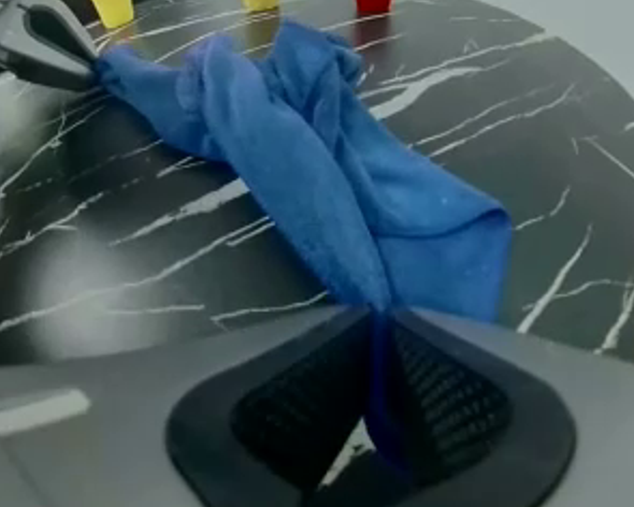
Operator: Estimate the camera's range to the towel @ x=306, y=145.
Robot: The depth is 5.9 in.
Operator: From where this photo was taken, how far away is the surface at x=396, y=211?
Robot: About 5.8 in from the camera.
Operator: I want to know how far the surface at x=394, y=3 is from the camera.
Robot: It's 14.1 in away.
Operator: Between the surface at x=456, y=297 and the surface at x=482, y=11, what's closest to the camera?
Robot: It looks like the surface at x=456, y=297 is nearer.
